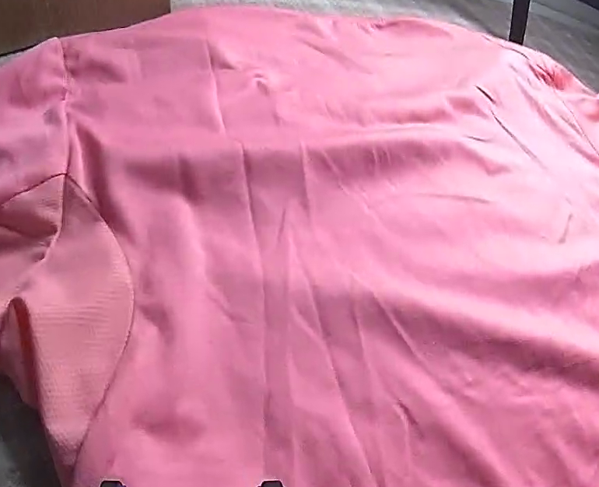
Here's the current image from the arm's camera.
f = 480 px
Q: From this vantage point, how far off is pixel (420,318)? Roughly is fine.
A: Approximately 19 cm
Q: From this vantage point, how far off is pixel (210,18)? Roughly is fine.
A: Approximately 27 cm
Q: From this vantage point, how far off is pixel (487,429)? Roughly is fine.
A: Approximately 17 cm
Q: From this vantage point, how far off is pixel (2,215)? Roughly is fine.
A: Approximately 16 cm
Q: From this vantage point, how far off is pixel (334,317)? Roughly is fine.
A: Approximately 18 cm
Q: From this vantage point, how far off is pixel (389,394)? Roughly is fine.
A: Approximately 17 cm
